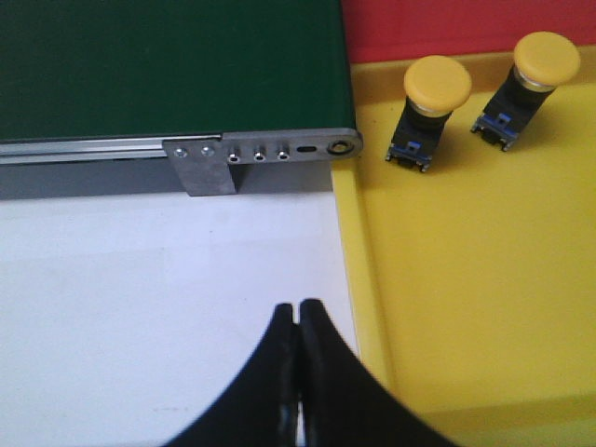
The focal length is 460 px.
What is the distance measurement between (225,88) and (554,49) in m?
0.19

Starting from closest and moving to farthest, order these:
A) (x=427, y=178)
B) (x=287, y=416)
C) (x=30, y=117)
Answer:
(x=287, y=416), (x=30, y=117), (x=427, y=178)

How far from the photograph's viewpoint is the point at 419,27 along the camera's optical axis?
375 mm

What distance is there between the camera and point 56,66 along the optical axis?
274 mm

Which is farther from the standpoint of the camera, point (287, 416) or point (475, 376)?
point (475, 376)

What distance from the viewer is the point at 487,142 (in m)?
0.33

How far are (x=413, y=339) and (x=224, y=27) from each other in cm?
22.4

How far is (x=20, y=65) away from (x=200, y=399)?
0.22m

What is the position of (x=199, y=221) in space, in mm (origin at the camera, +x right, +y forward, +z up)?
(-65, 314, -6)

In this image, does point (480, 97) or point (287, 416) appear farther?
point (480, 97)

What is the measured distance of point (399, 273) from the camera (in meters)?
0.30

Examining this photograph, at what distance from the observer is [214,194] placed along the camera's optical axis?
0.32 m

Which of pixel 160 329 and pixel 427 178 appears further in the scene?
pixel 427 178

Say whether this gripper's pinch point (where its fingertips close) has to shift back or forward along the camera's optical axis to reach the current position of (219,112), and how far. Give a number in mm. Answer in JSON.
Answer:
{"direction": "forward", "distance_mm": 146}

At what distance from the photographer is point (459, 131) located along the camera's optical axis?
337 millimetres

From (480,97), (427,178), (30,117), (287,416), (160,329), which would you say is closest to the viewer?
(287,416)

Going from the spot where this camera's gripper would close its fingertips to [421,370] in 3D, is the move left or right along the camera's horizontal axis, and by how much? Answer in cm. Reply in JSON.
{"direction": "right", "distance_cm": 7.2}

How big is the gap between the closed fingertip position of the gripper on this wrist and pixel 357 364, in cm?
3.4

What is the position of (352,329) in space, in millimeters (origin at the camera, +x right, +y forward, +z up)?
(36, 284, -72)

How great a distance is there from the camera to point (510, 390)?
0.27 m

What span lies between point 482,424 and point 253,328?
0.458 ft

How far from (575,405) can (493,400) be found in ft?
0.15

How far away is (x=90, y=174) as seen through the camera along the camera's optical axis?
327 millimetres

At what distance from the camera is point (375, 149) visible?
1.088ft

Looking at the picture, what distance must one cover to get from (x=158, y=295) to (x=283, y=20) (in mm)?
191

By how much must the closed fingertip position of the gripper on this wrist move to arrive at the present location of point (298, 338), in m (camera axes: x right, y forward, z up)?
(-0.002, -0.023, 0.006)

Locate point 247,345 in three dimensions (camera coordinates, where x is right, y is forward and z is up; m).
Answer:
(-0.029, 0.281, -0.081)
